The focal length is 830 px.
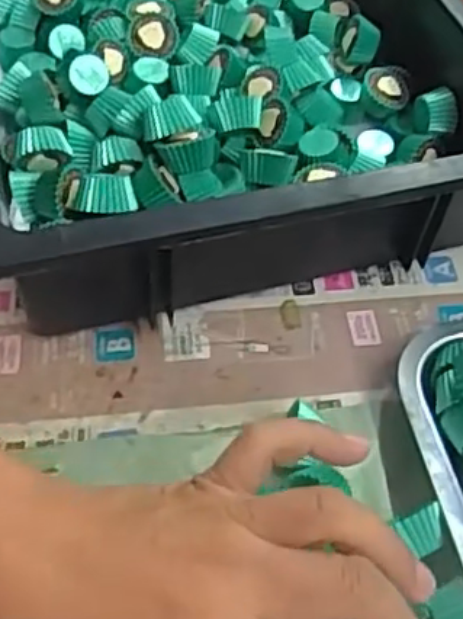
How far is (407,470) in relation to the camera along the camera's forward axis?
1.303 ft

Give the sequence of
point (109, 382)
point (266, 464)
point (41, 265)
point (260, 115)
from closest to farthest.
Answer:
point (266, 464)
point (41, 265)
point (109, 382)
point (260, 115)

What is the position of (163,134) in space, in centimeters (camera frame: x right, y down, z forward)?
(-3.7, -9.7, 45.5)

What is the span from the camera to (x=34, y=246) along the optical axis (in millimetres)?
359

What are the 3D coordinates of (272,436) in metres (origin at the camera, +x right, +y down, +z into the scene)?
(0.016, 0.048, 0.324)

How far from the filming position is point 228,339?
451mm

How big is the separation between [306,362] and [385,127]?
0.590 ft

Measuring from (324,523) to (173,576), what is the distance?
0.176ft

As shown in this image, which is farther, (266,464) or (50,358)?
(50,358)

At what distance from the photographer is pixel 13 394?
42.6 cm

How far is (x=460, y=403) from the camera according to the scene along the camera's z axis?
38.8 centimetres

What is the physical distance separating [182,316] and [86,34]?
221 mm

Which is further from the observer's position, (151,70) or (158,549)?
(151,70)

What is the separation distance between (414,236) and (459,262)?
0.213 ft

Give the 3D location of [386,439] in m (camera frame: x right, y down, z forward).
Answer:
(0.078, 0.064, 0.415)

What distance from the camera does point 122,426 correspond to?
0.417m

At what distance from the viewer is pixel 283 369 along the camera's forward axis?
0.439 meters

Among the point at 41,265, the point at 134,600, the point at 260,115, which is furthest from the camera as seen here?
the point at 260,115

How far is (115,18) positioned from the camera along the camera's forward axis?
0.553m

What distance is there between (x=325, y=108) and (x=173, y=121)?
12.4 cm

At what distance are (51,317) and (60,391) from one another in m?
0.037

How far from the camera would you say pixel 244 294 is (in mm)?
464
